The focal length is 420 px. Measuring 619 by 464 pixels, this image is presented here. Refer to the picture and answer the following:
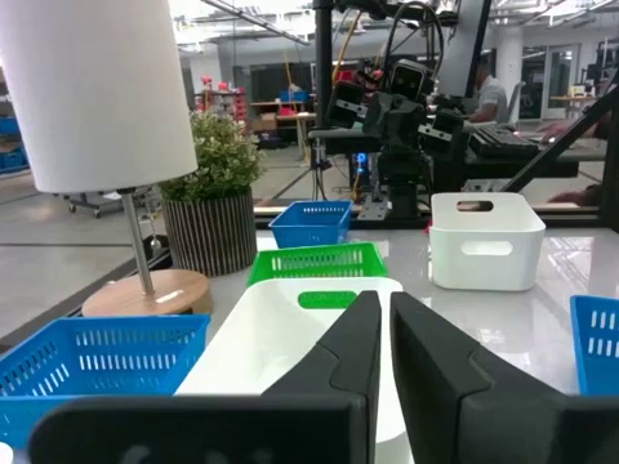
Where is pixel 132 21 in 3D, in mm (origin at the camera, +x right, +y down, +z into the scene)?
(-155, -185, 381)

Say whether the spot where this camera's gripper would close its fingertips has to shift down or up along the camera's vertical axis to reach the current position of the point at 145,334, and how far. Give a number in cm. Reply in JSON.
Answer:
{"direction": "down", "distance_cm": 7.7}

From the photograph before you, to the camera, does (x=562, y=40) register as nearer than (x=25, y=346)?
No

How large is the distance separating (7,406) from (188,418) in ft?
1.192

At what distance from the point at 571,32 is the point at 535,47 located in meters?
0.290

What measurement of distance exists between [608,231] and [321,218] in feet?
1.700

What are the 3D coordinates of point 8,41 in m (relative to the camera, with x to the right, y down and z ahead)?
(-0.255, -0.162, 0.378)

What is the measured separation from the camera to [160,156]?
423mm

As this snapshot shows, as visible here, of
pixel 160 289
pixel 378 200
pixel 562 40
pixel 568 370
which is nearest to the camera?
pixel 568 370

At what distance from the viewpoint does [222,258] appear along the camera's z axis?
0.628 meters

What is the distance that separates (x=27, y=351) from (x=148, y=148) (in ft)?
0.677

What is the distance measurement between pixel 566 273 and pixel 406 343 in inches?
23.27

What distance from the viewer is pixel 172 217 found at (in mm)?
618

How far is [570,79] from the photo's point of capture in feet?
11.002

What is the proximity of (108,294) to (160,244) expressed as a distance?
186mm

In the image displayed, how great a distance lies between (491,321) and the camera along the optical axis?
46.0 cm

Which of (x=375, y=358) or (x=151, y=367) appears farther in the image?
(x=151, y=367)

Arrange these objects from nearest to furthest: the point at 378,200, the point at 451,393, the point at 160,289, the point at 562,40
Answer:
the point at 451,393 < the point at 160,289 < the point at 378,200 < the point at 562,40

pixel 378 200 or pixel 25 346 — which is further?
pixel 378 200

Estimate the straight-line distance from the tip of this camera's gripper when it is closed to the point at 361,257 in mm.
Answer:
403

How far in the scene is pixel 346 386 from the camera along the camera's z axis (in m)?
0.059

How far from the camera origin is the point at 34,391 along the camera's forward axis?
0.382 meters

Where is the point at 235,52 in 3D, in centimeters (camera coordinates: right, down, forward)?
(-69.4, -171.0, 405.0)

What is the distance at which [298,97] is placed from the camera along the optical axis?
157.69 inches

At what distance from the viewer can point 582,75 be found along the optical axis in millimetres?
3320

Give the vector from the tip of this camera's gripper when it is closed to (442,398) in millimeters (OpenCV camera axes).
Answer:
(1, 6, -46)

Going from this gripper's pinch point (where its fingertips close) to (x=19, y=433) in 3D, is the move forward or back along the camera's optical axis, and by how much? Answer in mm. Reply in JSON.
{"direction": "forward", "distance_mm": 219}
